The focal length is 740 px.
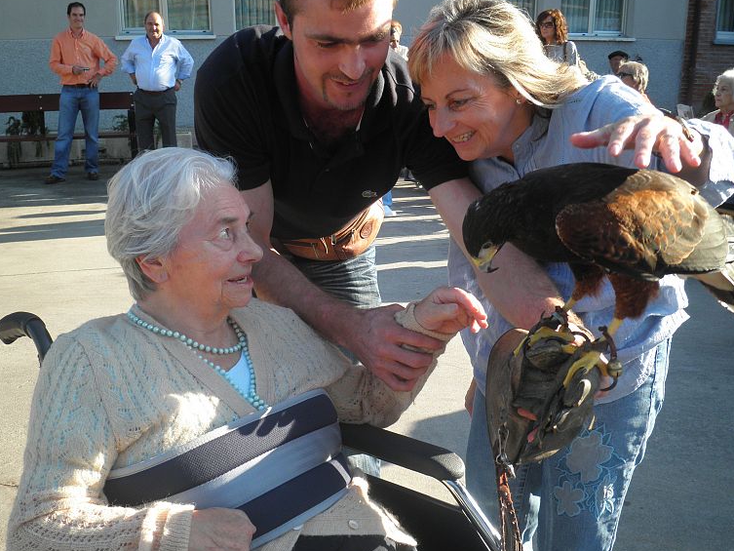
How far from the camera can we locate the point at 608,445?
6.47 ft

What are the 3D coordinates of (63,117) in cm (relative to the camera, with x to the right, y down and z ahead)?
(-463, -241, 1132)

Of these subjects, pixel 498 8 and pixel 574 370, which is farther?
pixel 498 8

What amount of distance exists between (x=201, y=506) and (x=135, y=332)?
1.58 feet

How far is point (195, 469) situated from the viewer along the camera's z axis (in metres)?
1.80

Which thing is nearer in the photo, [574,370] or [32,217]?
[574,370]

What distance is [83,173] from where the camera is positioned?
41.1ft

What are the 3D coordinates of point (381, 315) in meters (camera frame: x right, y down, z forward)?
(0.04, 0.12, 2.13)

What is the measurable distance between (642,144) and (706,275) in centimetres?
53

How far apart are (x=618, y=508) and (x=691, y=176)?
94 cm

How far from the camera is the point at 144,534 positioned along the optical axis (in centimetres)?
165

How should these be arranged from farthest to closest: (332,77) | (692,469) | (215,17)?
(215,17), (692,469), (332,77)

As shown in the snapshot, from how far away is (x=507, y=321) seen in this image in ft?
6.94

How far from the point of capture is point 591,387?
1.47 m

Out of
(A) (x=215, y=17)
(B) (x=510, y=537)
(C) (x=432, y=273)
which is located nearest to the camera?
(B) (x=510, y=537)

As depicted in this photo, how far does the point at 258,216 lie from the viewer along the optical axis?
8.09ft

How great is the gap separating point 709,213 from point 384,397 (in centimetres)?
109

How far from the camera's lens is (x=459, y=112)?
1.95 m

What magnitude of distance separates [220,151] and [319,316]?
2.16 feet

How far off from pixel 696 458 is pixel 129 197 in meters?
3.06

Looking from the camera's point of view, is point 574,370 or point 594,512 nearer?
point 574,370

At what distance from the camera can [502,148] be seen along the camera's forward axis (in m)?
2.05

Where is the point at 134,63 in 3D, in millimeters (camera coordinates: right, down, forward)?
(-3436, -3120, 10944)
